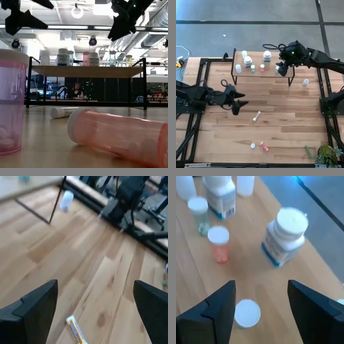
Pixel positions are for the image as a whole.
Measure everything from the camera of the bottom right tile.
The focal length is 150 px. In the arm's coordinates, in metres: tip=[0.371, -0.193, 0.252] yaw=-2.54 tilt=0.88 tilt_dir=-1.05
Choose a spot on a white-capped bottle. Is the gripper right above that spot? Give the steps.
White-capped bottle: pixel (247, 313)
Going straight down, the gripper lands at: (255, 303)
Gap right in the picture ≈ -0.008 m
Gap up in the picture ≈ -0.010 m
Picture right, in the arm's axes = (cos(yaw), sin(yaw)) = (cos(-2.54), sin(-2.54)) = (-0.824, -0.566)
Picture up, in the arm's axes = (-sin(yaw), cos(yaw)) = (0.566, -0.824)
Move = gap right · picture right + gap up · picture up = -0.008 · (-0.824, -0.566) + (-0.010) · (0.566, -0.824) = (0.001, 0.013) m
Target = tip + move = (0.371, -0.193) + (0.001, 0.013) = (0.372, -0.180) m
Length of the move = √(0.001² + 0.013²) = 0.013 m
Lined up (within 0.02 m)? 0.013 < 0.02, so yes
